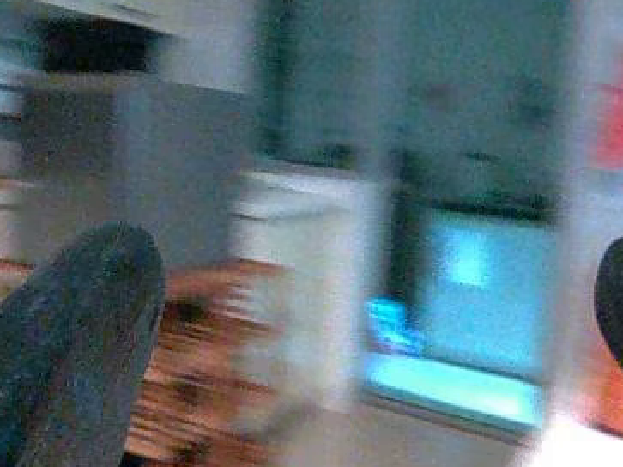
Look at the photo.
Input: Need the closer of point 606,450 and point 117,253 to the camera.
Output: It looks like point 117,253 is nearer.
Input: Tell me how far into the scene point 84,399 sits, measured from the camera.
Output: It's 7.2 centimeters away.
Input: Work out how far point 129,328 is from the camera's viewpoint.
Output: I'd estimate 8.8 centimeters.
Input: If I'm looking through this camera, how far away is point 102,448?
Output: It's about 7.8 centimeters away.
